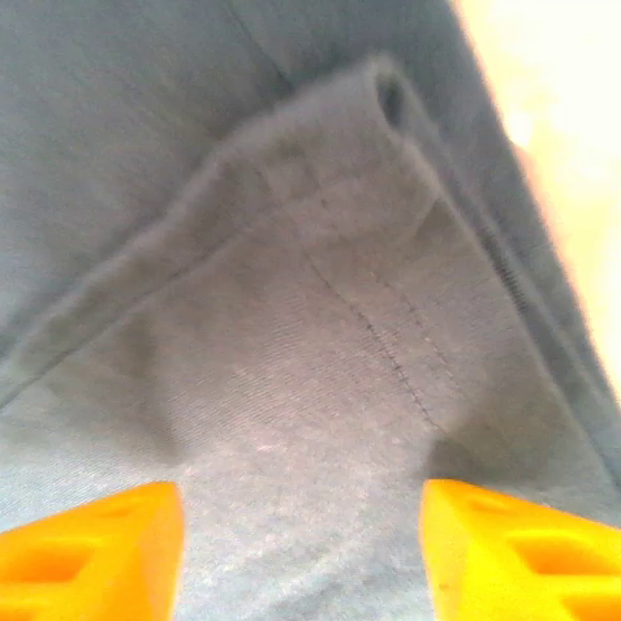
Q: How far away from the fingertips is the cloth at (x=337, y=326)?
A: Looks like 36 mm.
